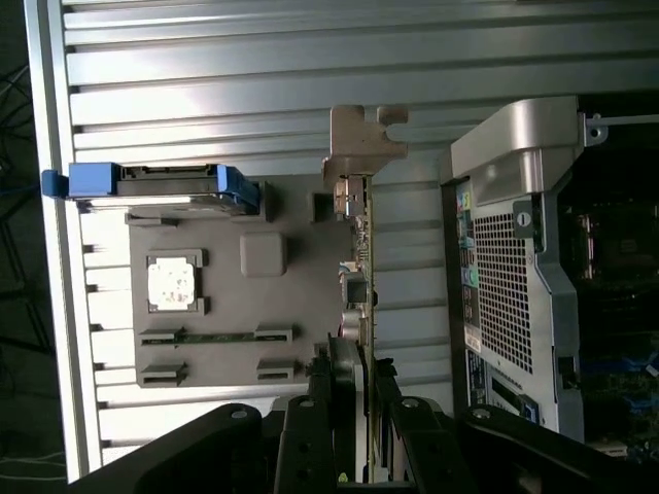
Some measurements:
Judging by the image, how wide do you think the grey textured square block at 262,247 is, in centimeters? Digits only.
2.9
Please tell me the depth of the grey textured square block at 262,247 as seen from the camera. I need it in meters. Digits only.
0.262
